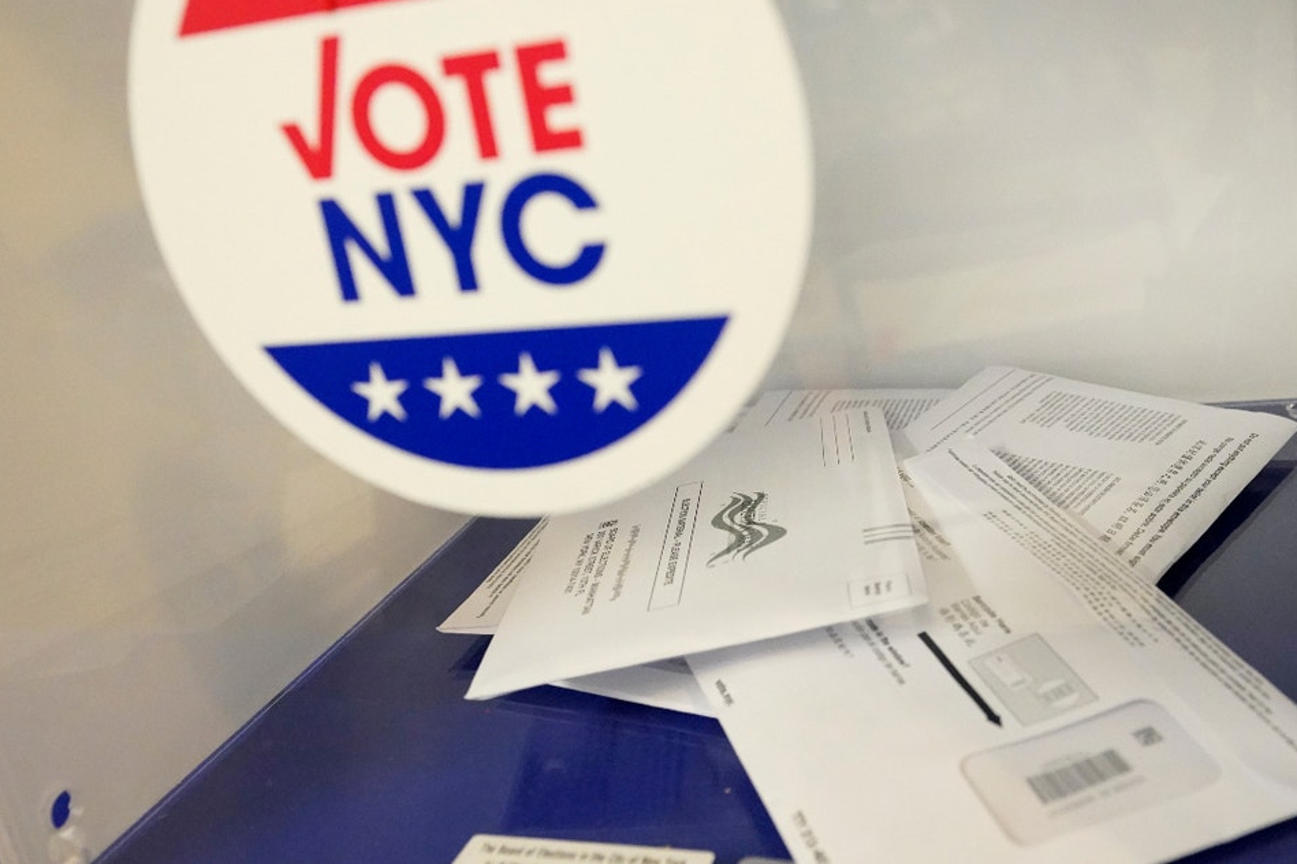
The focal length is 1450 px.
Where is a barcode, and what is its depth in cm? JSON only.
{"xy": [1077, 775], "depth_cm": 43.7}
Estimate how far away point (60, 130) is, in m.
0.500
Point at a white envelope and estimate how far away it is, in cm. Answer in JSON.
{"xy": [716, 558], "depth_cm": 55.6}
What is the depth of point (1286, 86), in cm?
67.8
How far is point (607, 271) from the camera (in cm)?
38.9
